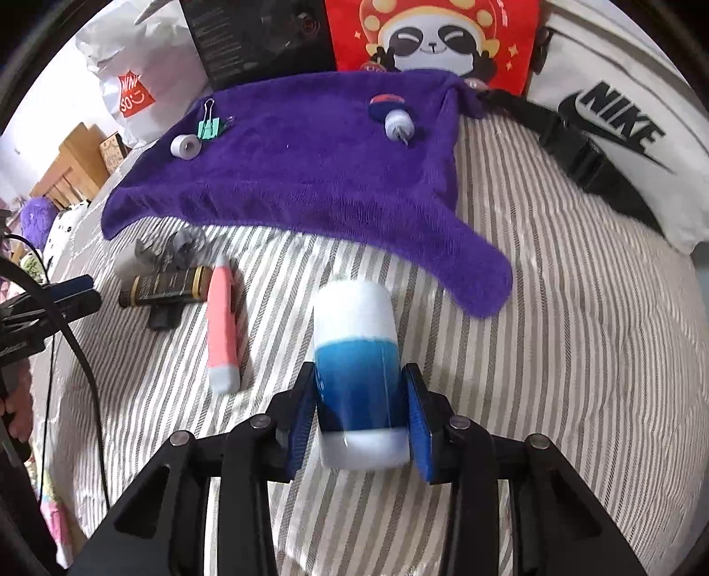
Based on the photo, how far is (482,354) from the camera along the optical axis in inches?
4.96

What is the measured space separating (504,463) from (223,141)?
0.351 m

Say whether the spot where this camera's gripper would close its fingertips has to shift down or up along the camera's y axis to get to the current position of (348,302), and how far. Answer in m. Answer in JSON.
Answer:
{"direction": "up", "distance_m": 0.036}

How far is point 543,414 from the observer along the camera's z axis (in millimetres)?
108

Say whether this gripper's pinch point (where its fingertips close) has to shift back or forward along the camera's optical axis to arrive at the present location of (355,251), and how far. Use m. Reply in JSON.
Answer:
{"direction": "forward", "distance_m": 0.030}

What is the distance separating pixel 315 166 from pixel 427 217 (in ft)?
0.393

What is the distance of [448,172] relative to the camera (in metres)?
0.139

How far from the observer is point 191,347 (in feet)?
0.473

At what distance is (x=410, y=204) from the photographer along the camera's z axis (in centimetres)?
12.1

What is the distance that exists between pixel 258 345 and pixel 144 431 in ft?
0.352

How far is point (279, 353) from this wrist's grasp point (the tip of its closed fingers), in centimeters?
4.6

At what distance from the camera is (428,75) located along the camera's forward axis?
19.9 centimetres

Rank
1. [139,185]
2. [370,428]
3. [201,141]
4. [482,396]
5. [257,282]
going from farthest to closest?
1. [201,141]
2. [139,185]
3. [257,282]
4. [482,396]
5. [370,428]

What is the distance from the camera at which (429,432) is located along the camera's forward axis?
0.070 meters

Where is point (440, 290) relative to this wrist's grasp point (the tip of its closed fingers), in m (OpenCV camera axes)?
(0.042, -0.042, 0.013)

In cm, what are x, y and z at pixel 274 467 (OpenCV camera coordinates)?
(-2.4, 4.6, 6.3)

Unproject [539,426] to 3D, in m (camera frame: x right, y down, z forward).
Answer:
(0.091, 0.064, 0.105)

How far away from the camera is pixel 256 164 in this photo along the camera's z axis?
20.7 cm

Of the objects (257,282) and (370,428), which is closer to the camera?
(370,428)

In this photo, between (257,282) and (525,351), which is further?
(257,282)

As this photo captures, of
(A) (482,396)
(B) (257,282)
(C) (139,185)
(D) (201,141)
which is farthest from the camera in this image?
(D) (201,141)

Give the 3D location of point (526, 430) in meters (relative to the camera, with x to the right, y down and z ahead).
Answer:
(0.083, 0.065, 0.106)

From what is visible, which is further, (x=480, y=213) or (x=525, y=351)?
(x=480, y=213)

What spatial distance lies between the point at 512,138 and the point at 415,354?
23.9 cm

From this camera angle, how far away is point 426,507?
97 millimetres

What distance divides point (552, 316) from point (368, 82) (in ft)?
0.915
